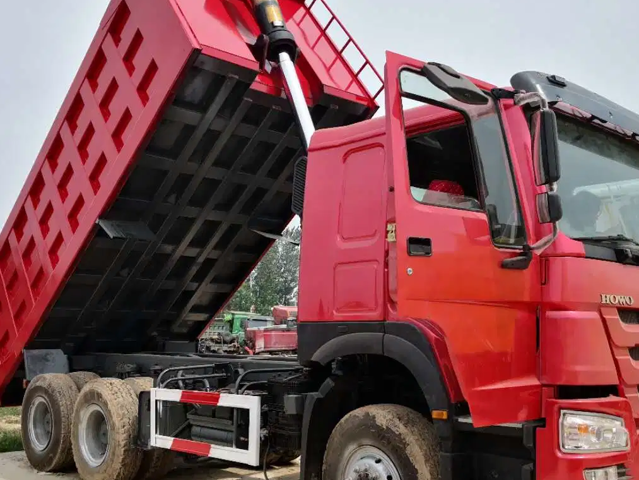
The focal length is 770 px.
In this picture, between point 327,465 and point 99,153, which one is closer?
point 327,465

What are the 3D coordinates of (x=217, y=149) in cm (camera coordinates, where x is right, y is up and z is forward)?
(-84, 75, 634)

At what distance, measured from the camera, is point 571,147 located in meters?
4.35

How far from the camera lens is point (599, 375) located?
3.83 metres

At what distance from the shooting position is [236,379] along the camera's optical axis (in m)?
5.78

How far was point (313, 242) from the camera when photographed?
4831 mm

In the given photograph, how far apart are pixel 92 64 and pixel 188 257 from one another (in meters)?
2.02

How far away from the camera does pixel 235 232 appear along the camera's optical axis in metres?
7.47

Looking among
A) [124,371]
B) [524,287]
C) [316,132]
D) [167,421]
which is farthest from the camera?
[124,371]

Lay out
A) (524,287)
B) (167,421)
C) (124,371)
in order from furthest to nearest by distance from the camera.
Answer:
(124,371)
(167,421)
(524,287)

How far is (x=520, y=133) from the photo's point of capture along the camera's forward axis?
4.15 metres

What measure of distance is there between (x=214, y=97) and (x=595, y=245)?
10.2 ft

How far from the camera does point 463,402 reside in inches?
161

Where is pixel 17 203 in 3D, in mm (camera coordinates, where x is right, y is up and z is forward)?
(-3010, 368, 7546)

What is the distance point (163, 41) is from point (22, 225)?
2834 mm

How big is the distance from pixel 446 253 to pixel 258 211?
11.3 ft

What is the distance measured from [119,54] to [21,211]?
217cm

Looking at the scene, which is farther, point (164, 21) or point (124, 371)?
point (124, 371)

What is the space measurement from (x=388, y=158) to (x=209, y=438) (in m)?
2.62

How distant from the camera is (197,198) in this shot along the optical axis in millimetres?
6801

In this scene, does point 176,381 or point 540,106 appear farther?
point 176,381

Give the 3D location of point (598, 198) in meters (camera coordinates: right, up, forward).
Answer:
(1.54, 0.23, 4.30)

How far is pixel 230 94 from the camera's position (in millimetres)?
5852
